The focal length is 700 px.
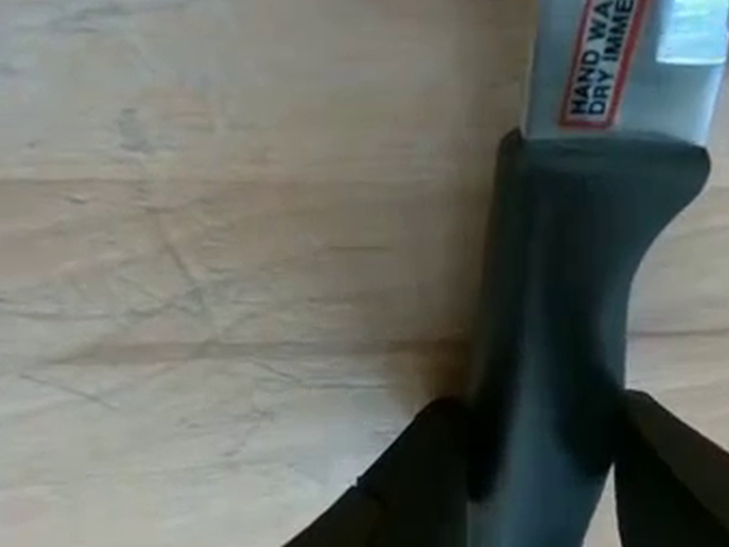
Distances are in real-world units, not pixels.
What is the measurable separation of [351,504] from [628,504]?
0.132ft

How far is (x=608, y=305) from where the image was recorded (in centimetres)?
8.8

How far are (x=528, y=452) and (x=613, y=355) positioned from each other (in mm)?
18

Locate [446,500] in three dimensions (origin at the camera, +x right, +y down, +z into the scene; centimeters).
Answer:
(0.8, 2.3, 7.0)

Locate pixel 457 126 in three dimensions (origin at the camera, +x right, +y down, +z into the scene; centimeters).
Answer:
(1.2, -1.8, 8.7)

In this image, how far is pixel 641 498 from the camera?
8.1cm

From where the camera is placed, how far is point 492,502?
10.0 cm

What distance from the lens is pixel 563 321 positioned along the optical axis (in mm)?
88

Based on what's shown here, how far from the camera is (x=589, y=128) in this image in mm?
78

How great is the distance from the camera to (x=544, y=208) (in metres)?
0.081

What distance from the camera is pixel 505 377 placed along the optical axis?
9.4 centimetres

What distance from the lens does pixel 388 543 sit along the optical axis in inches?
2.45

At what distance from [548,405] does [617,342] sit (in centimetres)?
1.3

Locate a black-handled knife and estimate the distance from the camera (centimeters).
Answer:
[628, 9], 7.3 centimeters

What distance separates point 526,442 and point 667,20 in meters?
0.057
